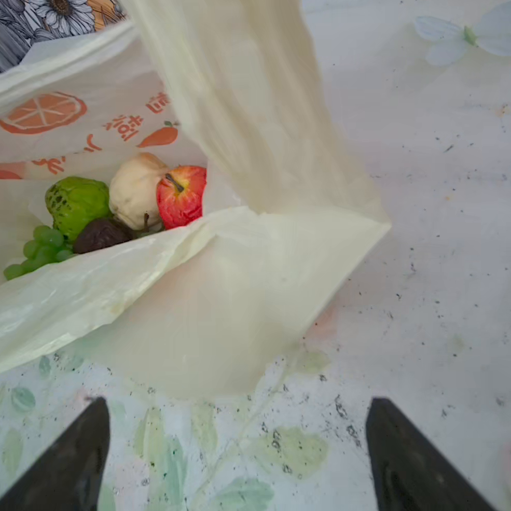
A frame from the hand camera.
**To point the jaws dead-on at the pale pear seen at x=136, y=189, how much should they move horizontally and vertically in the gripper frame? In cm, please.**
left: 8.8, down: 3.0

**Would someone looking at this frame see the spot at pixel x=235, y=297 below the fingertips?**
no

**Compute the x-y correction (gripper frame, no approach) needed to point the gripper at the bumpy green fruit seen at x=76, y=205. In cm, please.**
left: 14.5, down: 4.6

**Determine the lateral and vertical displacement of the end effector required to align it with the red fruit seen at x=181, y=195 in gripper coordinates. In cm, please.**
left: 4.2, down: 2.3

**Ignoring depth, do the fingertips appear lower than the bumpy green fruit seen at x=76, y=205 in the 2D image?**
yes

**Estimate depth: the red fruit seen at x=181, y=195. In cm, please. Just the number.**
28.0

